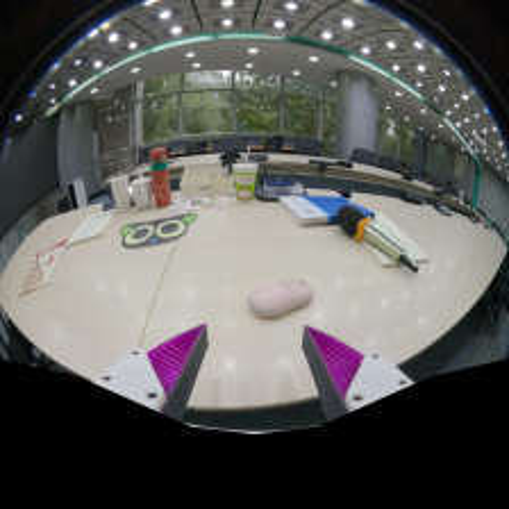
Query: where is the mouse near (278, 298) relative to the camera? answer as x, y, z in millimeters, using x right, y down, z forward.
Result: (34, 64, 280)
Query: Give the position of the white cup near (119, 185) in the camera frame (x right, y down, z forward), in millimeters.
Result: (-508, -258, 583)
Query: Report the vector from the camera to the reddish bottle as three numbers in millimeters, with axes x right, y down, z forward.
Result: (-330, -229, 631)
